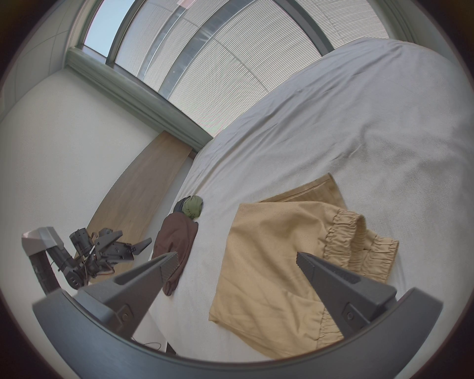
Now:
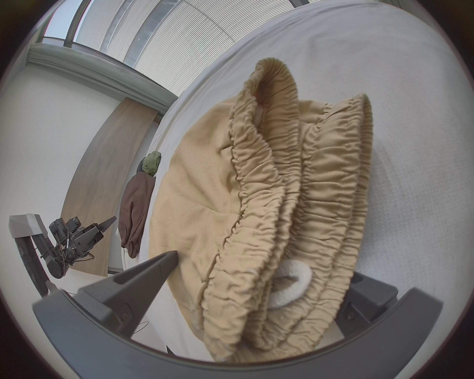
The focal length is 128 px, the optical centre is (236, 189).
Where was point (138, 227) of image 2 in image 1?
[177, 268]
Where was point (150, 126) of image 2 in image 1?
[184, 161]
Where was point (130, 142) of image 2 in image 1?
[165, 174]
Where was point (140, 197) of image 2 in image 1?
[182, 240]
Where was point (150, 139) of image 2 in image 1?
[184, 173]
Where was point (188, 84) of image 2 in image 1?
[223, 126]
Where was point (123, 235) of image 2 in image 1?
hidden
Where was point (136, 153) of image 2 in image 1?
[170, 186]
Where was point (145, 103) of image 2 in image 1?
[182, 139]
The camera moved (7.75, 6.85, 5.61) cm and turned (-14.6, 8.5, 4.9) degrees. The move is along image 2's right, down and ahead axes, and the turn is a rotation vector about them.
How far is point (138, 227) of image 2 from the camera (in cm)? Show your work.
In image 1: (177, 268)
Lens distortion: too large to triangulate
Depth ≈ 33.9 cm
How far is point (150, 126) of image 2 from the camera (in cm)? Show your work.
In image 1: (184, 161)
Lens distortion: too large to triangulate
Depth ≈ 102.5 cm
